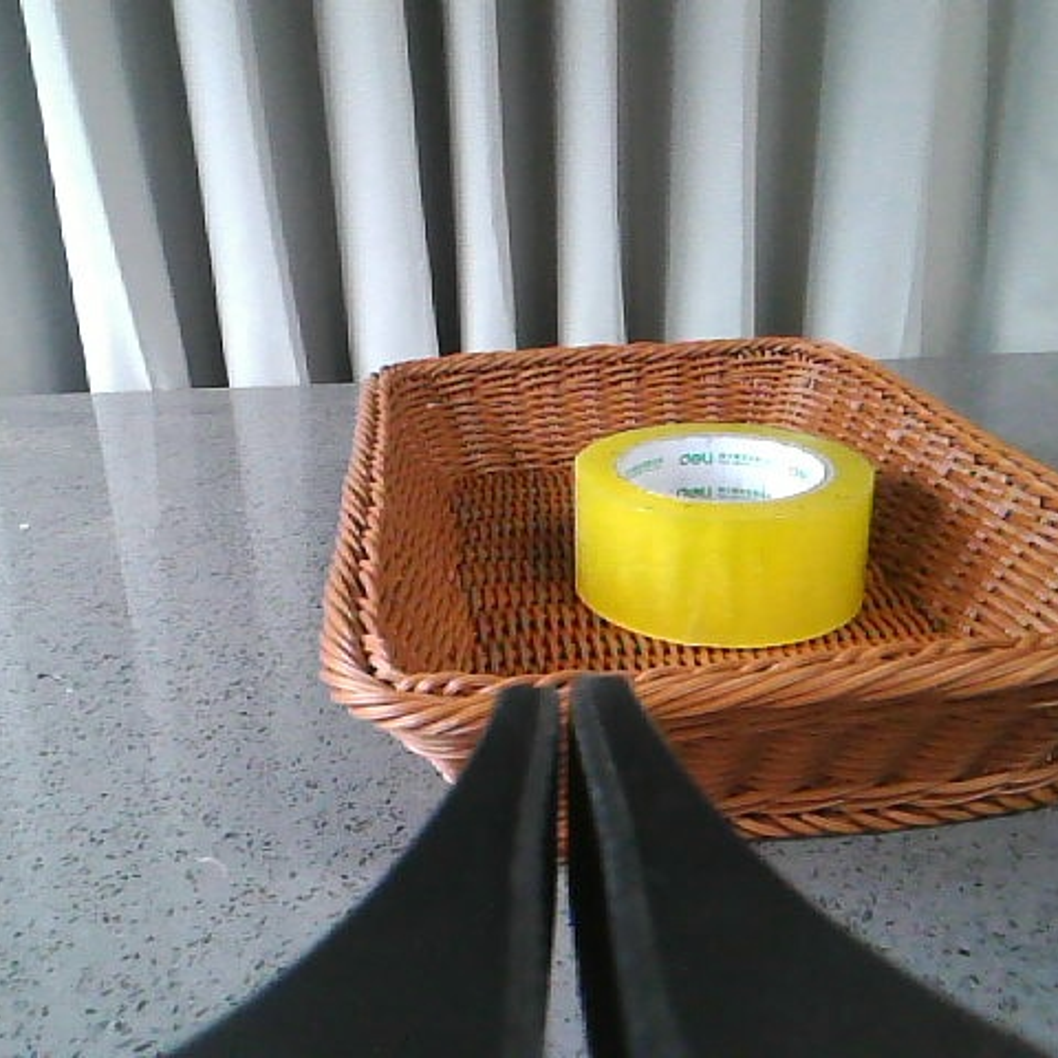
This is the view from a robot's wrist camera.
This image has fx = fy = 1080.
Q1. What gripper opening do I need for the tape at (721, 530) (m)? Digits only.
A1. 0.104

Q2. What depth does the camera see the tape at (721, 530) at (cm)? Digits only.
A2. 35.8

